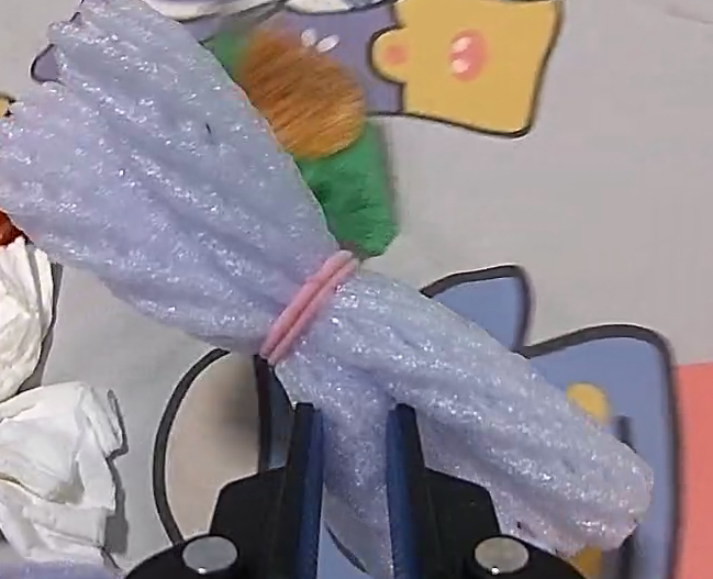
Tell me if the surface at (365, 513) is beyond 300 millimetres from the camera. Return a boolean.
False
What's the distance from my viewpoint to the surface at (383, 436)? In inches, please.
I'd estimate 4.5 inches.
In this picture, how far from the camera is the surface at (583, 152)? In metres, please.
I'd say 0.219 metres.
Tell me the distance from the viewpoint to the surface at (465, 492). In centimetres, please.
I'd estimate 9.2 centimetres.
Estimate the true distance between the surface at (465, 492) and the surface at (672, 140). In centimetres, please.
Roughly 17.3 centimetres in a straight line.
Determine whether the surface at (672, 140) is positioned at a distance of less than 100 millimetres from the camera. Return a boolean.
False
